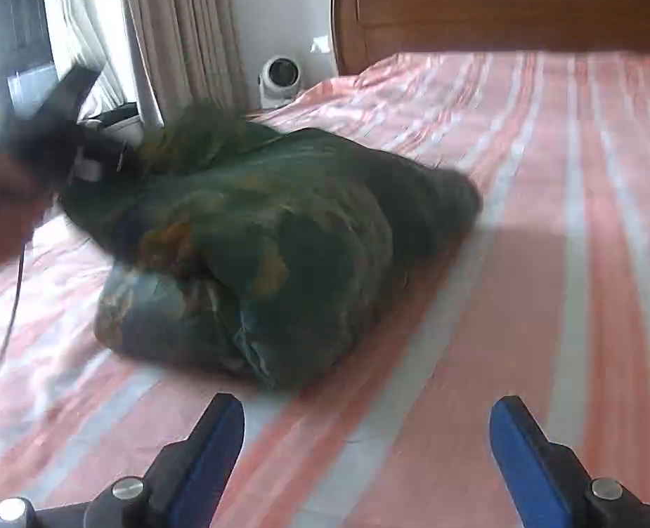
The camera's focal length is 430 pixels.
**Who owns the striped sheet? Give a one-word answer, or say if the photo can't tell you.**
Unknown

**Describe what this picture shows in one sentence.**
A dark green patterned fabric bundle sits on a bed with a pink, white and grey striped sheet, with a dark gripper at the left touching it and two more gripper fingers at the bottom edge.

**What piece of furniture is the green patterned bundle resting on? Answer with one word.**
Bed

**Depth-wise, the spot at pixel (48, 120) or the bed seen at (639, 297): which comes first?**
The spot at pixel (48, 120)

**Find out if the spot at pixel (648, 191) is farther than 350 mm from the camera**
Yes

**Please report the distance between the lens and the wooden headboard seen at (535, 10). Answer in millimetres.**
1495 mm

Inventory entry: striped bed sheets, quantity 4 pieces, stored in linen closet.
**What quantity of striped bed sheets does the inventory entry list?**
4 pieces

**At what distance from the camera does the point seen at (274, 255) appear in millimetres?**
248 mm

